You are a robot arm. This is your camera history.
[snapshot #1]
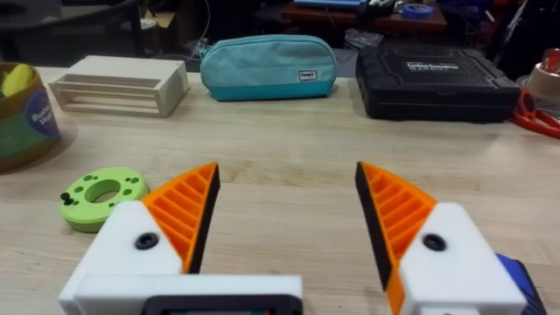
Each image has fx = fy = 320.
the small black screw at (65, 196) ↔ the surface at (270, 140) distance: 26 centimetres
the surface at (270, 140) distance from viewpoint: 48 centimetres
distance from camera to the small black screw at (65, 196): 35 centimetres
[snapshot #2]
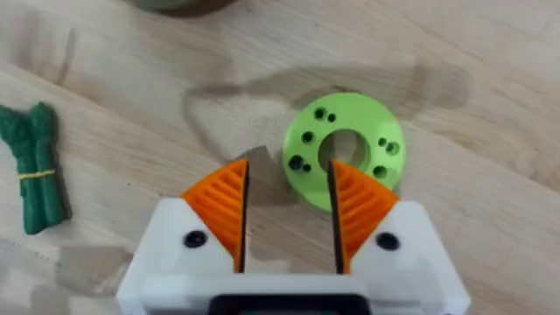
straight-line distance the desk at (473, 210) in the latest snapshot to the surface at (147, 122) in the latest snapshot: 27 centimetres
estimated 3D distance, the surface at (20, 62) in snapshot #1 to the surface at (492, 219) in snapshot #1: 124 centimetres
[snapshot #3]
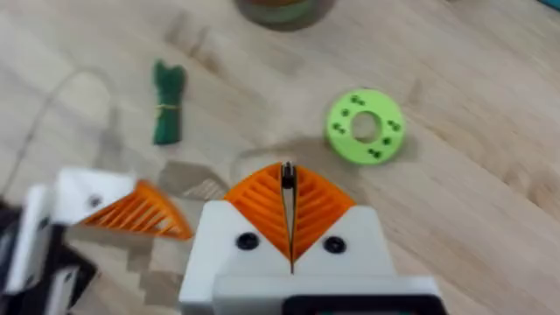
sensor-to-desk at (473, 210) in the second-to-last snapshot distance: 25 centimetres
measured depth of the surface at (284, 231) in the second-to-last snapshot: 26 centimetres
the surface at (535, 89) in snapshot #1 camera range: 52 centimetres
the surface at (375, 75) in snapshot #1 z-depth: 51 centimetres
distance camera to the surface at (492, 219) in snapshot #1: 36 centimetres
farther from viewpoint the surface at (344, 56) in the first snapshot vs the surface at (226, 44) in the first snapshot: The surface at (344, 56) in the first snapshot
